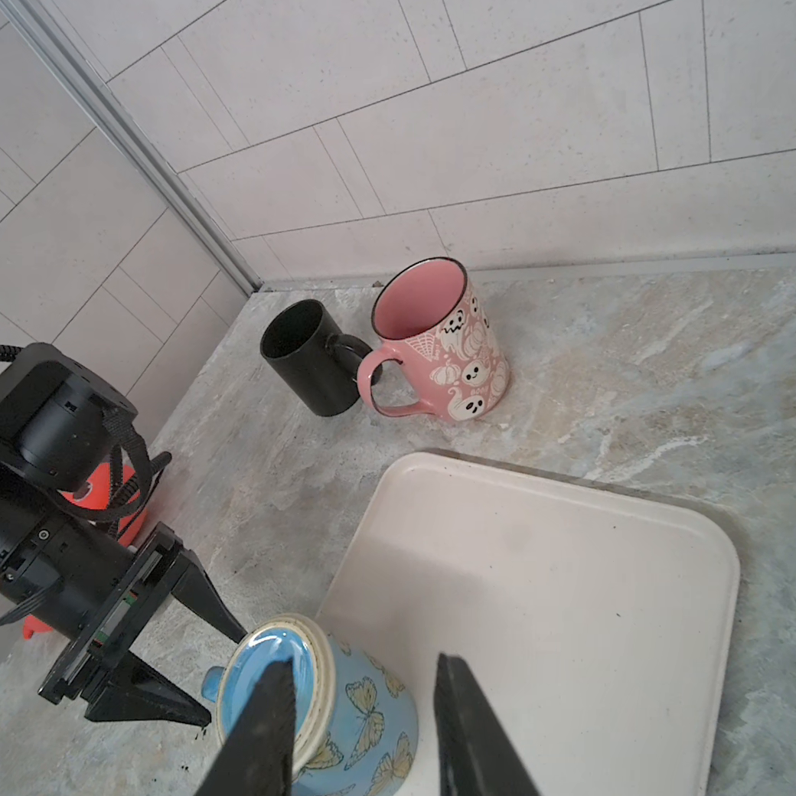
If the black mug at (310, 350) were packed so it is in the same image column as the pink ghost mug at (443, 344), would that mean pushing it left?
no

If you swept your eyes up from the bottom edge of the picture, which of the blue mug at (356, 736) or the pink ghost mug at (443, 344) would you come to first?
the blue mug

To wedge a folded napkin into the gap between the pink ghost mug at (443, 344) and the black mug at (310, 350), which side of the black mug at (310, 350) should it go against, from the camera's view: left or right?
right

